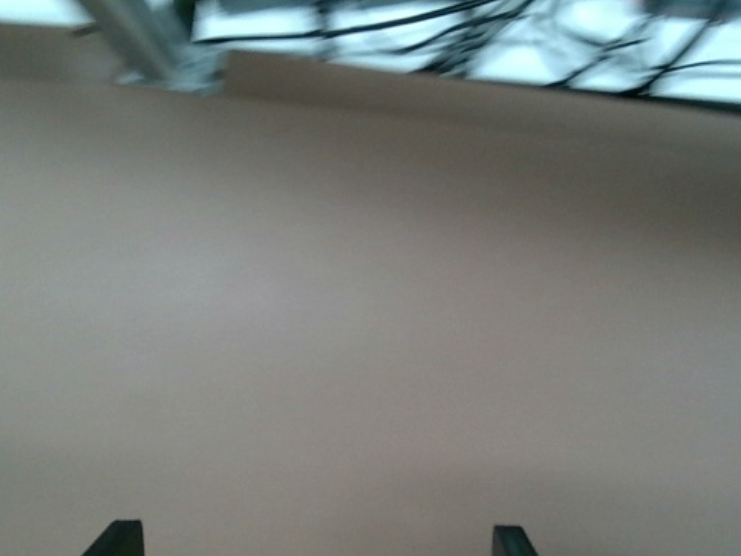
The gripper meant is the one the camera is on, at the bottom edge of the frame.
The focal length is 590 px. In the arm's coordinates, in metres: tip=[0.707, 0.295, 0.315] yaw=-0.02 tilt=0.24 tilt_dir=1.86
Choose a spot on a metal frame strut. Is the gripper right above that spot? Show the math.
Metal frame strut: pixel (121, 20)
Spot straight below the gripper: (375, 440)
Gap right in the image ≈ -0.168 m
Gap up in the image ≈ 0.301 m
Image right, in the arm's axes = (cos(yaw), sin(yaw)) = (cos(-0.02), sin(-0.02)) = (1.000, -0.020)
Image up, in the arm's axes = (-sin(yaw), cos(yaw)) = (0.020, 1.000)
Move = gap right * image right + gap up * image up = -0.168 * (1.000, -0.020) + 0.301 * (0.020, 1.000) = (-0.162, 0.304) m
New position = tip + move = (0.707, 0.295) + (-0.162, 0.304) = (0.545, 0.599) m
Length of the move = sqrt((-0.162)^2 + 0.304^2) = 0.344 m
Lined up (within 0.02 m)? 0.344 >= 0.02, so no
